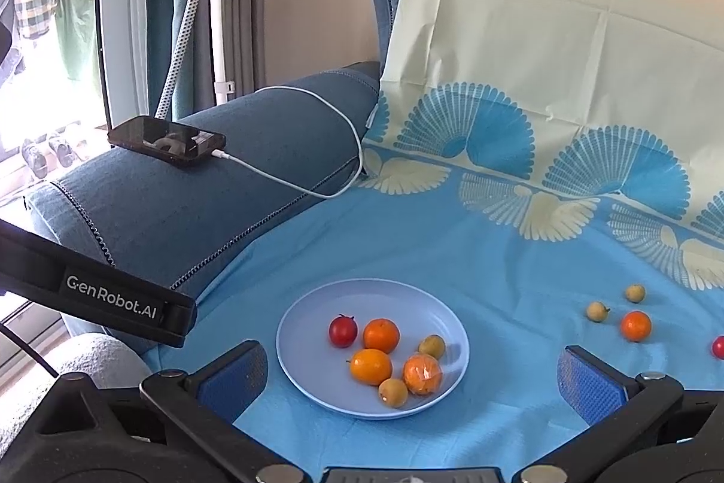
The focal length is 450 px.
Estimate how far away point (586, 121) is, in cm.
72.8
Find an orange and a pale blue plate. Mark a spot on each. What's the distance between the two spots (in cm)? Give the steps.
Orange: at (369, 365), depth: about 40.9 cm
Pale blue plate: at (313, 362), depth: about 43.2 cm
Offset in the image plane: about 6.0 cm
Depth offset = 43.2 - 40.9 = 2.3 cm
Total distance = sqrt(offset in the image plane^2 + depth offset^2) = sqrt(6.0^2 + 2.3^2) = 6.4 cm
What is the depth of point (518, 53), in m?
0.73
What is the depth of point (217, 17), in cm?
82.8
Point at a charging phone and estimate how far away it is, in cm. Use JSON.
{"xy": [176, 143], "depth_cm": 47.5}
